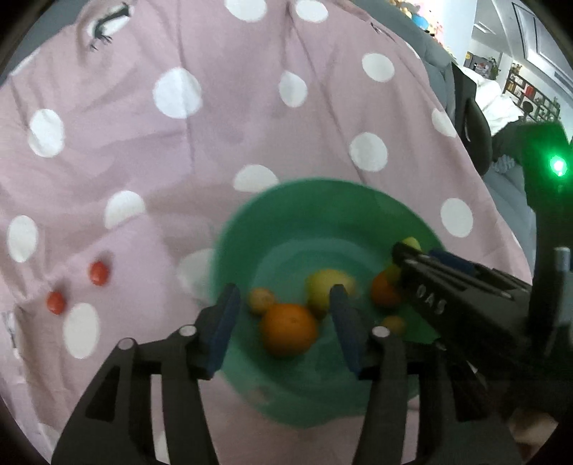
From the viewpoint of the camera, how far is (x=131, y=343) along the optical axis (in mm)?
62

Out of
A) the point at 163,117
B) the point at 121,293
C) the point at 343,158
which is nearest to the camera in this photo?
the point at 121,293

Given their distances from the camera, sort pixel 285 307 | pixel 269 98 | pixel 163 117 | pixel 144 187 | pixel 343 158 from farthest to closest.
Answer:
pixel 343 158 → pixel 269 98 → pixel 144 187 → pixel 163 117 → pixel 285 307

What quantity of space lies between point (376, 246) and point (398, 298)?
7.0 cm

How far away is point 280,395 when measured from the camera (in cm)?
8.9

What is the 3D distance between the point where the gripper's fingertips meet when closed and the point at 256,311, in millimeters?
63

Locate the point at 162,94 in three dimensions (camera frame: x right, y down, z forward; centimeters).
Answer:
(-15.8, -17.7, 20.3)

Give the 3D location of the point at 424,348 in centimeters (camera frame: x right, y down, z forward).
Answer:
(5.5, 4.5, 6.6)

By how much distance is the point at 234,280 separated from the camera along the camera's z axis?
17.0cm

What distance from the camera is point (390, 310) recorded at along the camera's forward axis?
0.199 metres

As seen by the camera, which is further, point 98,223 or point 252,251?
point 98,223

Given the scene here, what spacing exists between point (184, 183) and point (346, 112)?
29.1 cm

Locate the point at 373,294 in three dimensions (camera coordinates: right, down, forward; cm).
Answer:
(8.5, 5.9, 19.9)

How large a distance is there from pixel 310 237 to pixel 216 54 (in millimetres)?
276

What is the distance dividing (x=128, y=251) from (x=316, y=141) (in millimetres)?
325

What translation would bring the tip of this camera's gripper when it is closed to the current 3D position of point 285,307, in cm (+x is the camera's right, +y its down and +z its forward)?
(-0.1, 2.1, 3.2)

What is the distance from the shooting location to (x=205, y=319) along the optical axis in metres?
0.084

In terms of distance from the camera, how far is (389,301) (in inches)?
7.29

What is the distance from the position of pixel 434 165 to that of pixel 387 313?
28.0 cm

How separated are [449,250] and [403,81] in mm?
326

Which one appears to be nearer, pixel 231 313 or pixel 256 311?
pixel 231 313

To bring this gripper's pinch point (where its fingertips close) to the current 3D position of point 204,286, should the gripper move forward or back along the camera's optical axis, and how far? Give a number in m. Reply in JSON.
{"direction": "forward", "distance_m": 0.049}

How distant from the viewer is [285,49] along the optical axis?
0.280 m

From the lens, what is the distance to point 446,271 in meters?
0.085

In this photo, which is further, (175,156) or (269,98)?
(269,98)

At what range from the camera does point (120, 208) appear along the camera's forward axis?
0.803 ft

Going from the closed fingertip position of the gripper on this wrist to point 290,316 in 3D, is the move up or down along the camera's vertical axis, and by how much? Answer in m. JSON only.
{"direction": "down", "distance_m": 0.026}
